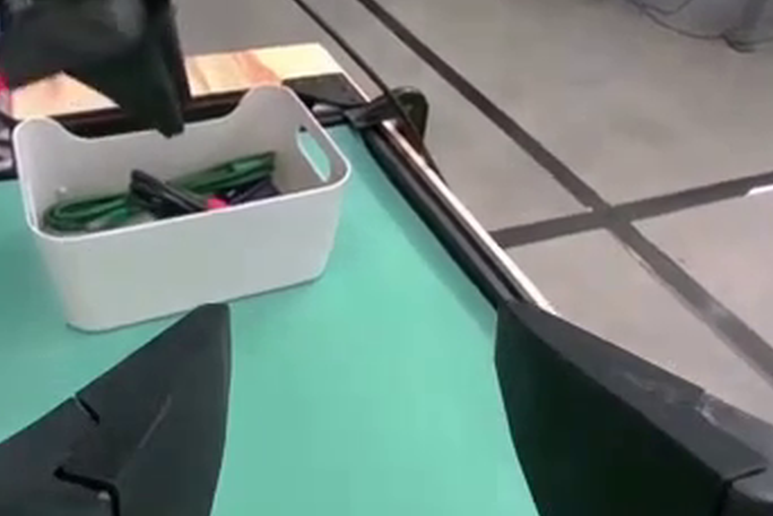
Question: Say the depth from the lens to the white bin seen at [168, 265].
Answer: 42.8 cm

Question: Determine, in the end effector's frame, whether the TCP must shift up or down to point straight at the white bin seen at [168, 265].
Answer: down

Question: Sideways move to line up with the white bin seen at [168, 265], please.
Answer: 9.5 cm left

